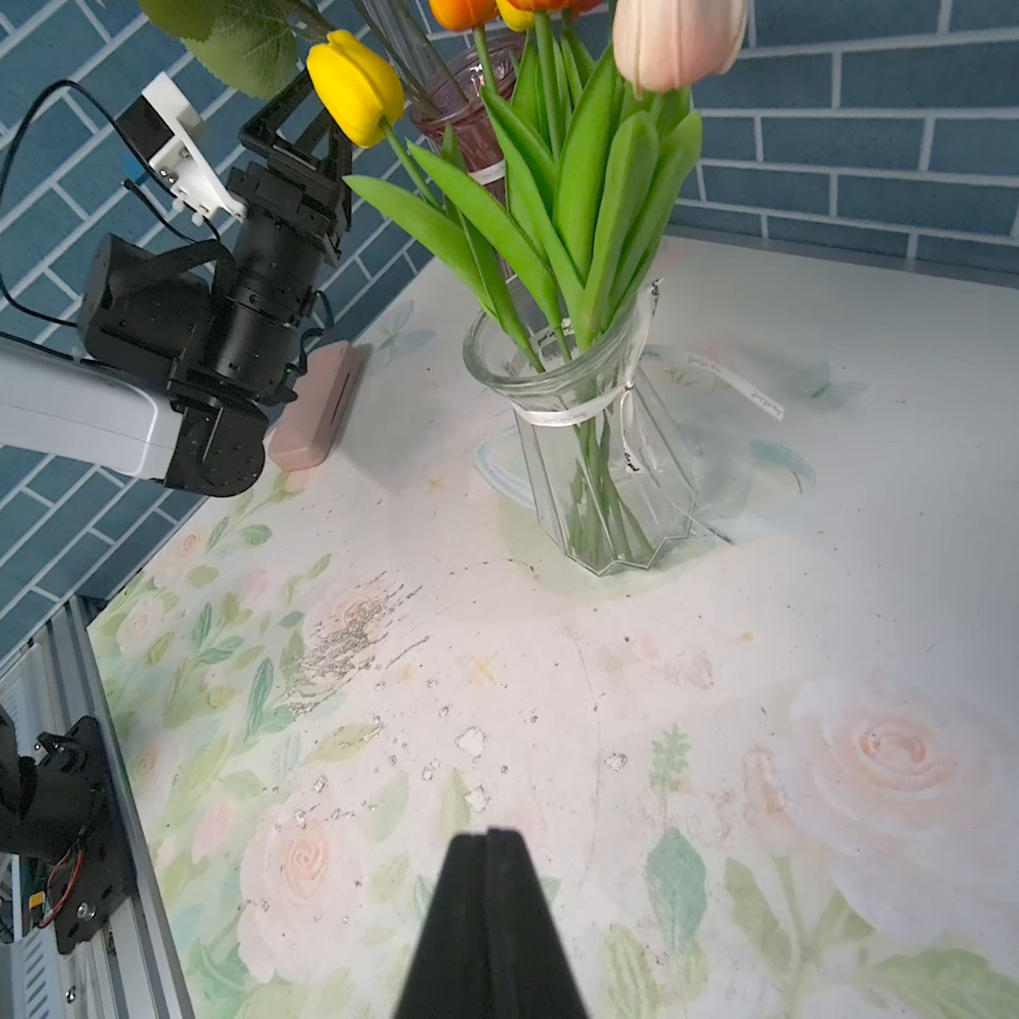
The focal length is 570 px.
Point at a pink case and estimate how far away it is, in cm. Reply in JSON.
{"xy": [308, 426], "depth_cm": 63.1}
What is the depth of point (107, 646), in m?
0.64
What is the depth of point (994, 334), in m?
0.38
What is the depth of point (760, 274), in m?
0.49
